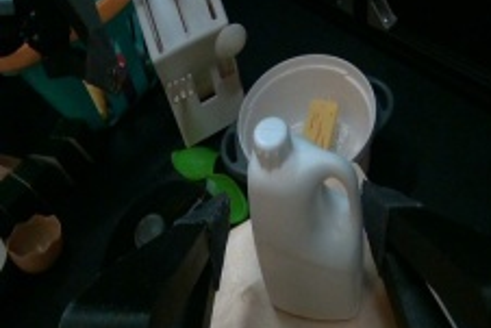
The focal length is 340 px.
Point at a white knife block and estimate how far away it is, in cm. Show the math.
Location: (187, 38)
Opposite edges: (153, 63), (241, 28)
Span in the image = √((241 − 153)² + (63 − 28)²) = 95 px
Real span ≈ 7.3 cm
Depth = focal length × real span / span in the image = 340 × 7.3 / 95 = 26.1 cm
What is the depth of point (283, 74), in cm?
30.1
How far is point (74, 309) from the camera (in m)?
0.07
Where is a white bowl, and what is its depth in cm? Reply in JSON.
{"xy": [294, 90], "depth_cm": 30.5}
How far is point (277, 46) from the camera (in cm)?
40.3
